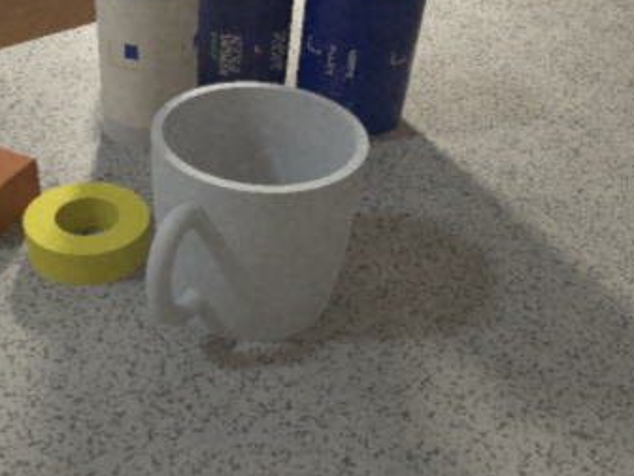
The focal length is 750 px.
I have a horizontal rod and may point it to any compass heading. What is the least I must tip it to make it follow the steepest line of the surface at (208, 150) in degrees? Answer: 88
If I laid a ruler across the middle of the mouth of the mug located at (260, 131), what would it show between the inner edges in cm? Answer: 8.3
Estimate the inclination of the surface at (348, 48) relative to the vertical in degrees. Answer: 0
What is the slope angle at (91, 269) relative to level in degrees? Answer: 90
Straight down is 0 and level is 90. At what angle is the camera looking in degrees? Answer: 53
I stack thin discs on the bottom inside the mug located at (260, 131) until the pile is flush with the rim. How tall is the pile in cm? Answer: 8.2
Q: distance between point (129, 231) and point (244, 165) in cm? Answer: 6.6
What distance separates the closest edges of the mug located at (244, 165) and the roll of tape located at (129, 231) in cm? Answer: 1.0
